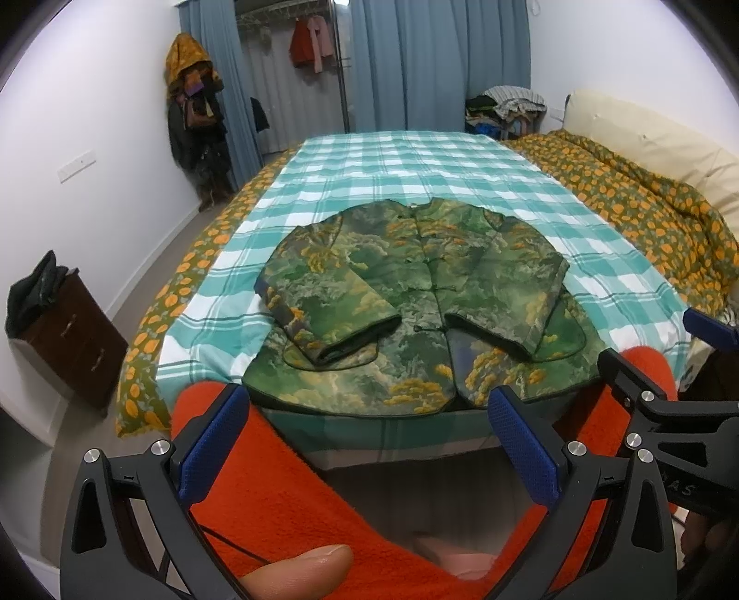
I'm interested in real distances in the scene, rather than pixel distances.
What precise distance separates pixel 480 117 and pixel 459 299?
8.241 ft

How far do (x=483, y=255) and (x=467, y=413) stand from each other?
0.314m

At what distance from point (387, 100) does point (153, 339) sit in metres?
2.630

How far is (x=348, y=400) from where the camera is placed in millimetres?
345

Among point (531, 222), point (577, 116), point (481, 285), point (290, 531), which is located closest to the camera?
point (290, 531)

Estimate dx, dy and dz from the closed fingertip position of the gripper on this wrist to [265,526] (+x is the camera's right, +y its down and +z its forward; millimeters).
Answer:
(-89, 160, 54)

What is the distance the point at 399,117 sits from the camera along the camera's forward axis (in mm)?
2241

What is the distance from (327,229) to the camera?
680 millimetres

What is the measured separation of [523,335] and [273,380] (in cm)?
35.4

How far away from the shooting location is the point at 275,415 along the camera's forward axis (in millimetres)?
357

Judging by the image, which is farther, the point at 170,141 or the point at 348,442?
the point at 170,141

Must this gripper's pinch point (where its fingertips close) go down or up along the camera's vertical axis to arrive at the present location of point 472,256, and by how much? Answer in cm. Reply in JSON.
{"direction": "up", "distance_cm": 13.8}

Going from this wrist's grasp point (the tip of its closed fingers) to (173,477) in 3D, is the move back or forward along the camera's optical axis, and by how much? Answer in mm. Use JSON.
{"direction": "back", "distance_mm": 72}

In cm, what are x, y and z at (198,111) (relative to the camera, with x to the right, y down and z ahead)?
(-139.4, -161.1, 165.2)

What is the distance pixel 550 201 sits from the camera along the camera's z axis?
0.854 meters

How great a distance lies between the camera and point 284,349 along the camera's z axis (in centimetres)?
41.7

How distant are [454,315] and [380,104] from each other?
255.1 centimetres

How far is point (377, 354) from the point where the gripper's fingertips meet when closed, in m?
0.265

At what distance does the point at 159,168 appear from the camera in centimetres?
176.3

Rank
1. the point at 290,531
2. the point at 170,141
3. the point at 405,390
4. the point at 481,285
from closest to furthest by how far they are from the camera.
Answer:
the point at 290,531
the point at 405,390
the point at 481,285
the point at 170,141

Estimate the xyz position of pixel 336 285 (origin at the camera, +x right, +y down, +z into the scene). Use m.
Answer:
(-0.053, -0.036, 0.493)

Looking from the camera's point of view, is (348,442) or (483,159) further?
(483,159)

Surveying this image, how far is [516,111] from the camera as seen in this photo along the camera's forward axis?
1.854m

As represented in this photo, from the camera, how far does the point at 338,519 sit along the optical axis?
0.215 meters

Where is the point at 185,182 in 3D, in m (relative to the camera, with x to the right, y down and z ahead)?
(-1.755, -1.194, 2.180)

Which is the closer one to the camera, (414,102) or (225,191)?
(414,102)

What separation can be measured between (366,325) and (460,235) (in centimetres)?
36.8
